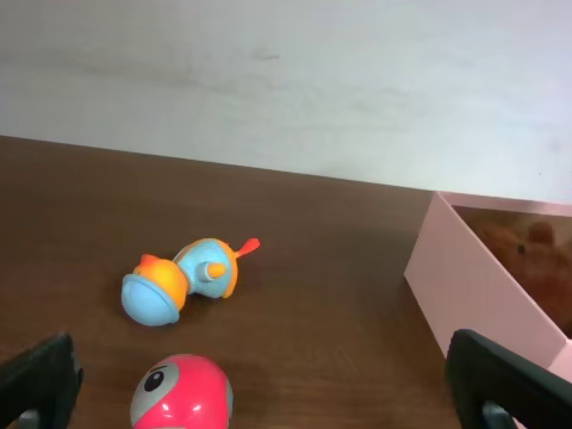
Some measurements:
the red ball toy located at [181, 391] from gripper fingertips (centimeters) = 14
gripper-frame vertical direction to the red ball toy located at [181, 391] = down
